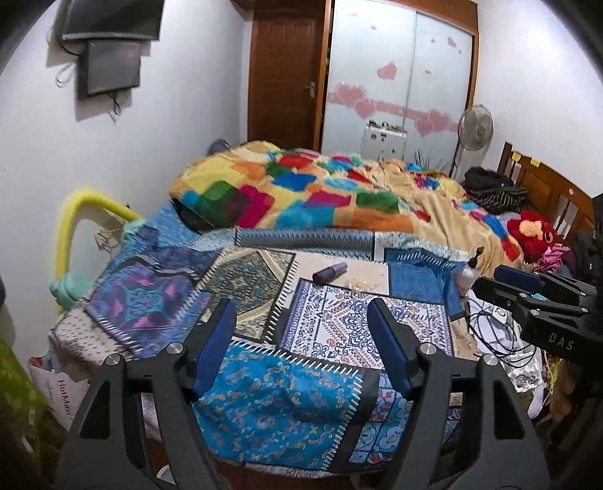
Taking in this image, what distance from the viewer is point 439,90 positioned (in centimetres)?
158.8

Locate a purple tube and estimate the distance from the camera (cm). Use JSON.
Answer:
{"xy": [329, 273], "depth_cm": 46.3}

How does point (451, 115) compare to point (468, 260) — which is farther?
point (451, 115)

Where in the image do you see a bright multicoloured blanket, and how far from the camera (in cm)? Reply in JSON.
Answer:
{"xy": [301, 188], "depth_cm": 79.9}

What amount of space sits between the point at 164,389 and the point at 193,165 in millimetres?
913

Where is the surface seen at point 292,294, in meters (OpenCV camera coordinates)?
(-0.018, 0.100, 0.440)

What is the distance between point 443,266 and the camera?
0.558 m

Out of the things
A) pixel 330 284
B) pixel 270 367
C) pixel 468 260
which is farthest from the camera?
pixel 468 260

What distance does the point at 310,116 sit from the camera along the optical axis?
2483mm

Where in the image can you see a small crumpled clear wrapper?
(359, 283)

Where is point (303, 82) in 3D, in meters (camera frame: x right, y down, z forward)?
(0.021, -1.877, 2.242)

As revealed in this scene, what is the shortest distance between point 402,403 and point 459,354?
0.165m

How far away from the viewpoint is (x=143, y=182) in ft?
3.862

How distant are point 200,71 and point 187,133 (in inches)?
23.17

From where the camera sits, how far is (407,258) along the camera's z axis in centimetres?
56.8

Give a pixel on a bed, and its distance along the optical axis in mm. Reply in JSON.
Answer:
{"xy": [263, 414], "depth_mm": 278}

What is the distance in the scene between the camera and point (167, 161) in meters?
1.380

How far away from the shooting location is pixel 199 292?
43.0 cm

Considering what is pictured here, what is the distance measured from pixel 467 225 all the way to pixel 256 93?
2703 millimetres

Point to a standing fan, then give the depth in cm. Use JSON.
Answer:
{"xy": [475, 126], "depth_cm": 128.7}

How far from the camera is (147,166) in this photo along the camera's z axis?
1174 mm

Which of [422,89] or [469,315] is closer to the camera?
[469,315]
